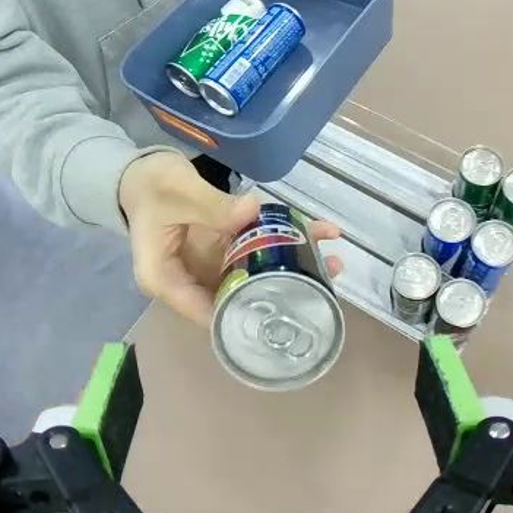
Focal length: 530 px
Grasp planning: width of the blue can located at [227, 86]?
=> It's about 47 mm across.
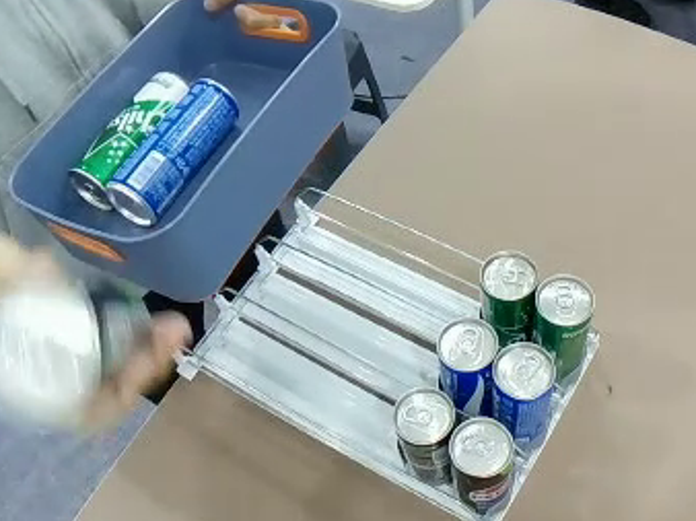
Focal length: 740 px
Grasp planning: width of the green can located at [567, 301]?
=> It's about 44 mm across.
